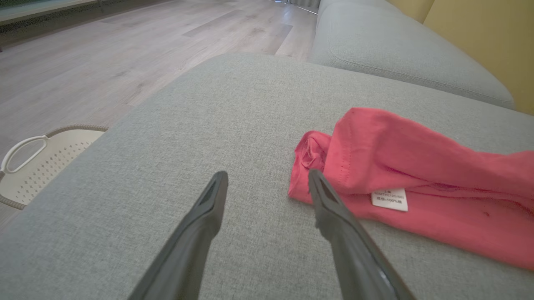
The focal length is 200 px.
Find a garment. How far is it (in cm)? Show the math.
Location: (468, 186)
Opposite edges: (408, 230), (435, 132)
Apparent size = √((435 − 408)² + (230 − 132)²) = 102 px
True size ≈ 7.5 cm
Depth = focal length × true size ÷ apparent size = 200 × 7.5 ÷ 102 = 14.7 cm
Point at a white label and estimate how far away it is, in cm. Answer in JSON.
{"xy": [388, 198], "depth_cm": 15.6}
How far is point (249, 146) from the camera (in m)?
0.200
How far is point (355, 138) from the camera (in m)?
0.148
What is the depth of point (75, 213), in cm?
15.0
